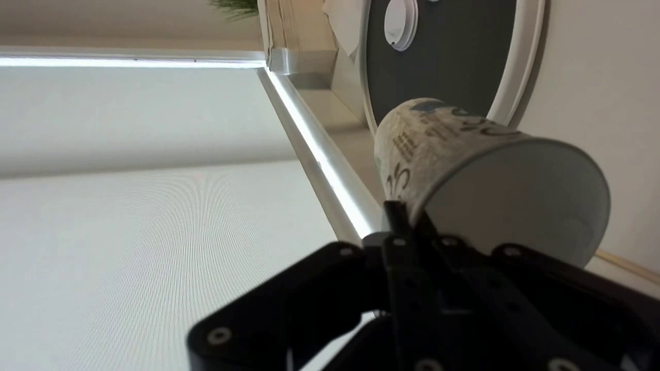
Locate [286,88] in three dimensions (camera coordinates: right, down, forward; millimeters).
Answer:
(-139, -295, 1129)

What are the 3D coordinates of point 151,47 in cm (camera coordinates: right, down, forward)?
(-75.1, -57.7, 156.7)

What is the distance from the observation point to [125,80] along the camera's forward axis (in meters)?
1.25

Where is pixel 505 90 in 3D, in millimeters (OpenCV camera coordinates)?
(191, -107, 419)

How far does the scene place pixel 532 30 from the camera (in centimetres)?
39.2

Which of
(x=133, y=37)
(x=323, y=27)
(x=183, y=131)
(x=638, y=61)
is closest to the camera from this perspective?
(x=638, y=61)

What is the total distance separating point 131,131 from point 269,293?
3.336 ft

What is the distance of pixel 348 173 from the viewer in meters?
0.74

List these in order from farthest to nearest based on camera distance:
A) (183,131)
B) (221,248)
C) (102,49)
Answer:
(102,49) → (183,131) → (221,248)

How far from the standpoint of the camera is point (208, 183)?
0.81m

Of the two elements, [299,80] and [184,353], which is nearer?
[184,353]

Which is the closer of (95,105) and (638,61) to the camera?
(638,61)

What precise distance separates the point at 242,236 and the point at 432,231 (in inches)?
23.02

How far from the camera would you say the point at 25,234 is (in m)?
0.63

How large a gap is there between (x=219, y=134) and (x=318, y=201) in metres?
0.39

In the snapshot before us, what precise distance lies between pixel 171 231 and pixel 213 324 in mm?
643

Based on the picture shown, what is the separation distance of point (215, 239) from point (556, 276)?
62.6 cm

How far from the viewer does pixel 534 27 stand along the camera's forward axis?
0.39 metres

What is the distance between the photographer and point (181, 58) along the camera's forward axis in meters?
1.51

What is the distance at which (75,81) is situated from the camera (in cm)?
120.9

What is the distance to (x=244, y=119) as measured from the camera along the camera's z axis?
3.633 ft

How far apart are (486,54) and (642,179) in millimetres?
222

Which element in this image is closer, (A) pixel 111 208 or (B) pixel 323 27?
(A) pixel 111 208
